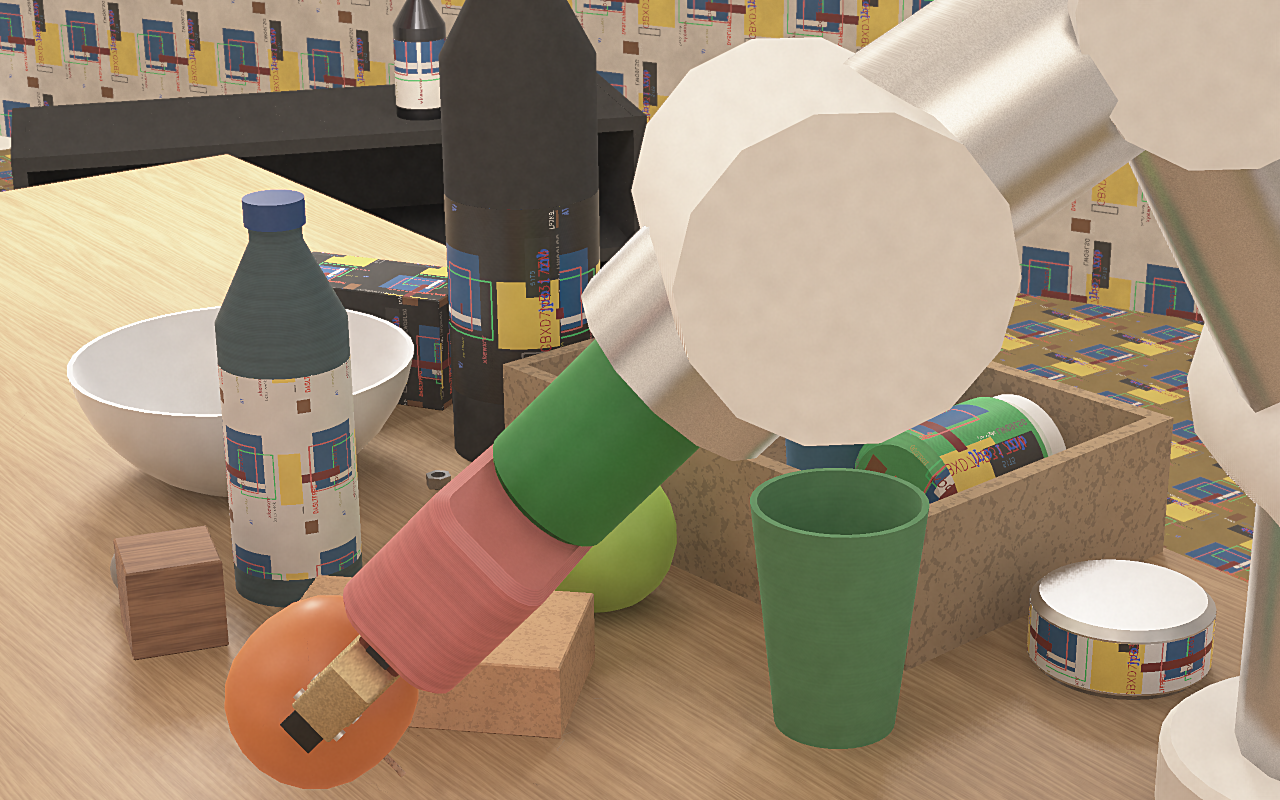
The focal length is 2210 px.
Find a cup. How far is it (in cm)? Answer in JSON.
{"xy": [837, 599], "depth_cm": 93.2}
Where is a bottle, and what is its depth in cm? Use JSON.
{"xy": [286, 411], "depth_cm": 106.9}
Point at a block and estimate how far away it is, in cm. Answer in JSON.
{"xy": [171, 592], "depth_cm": 104.6}
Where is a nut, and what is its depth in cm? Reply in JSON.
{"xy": [437, 479], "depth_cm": 124.4}
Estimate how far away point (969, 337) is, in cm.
69.5
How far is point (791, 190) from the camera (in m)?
0.67
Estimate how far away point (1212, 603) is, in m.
1.02
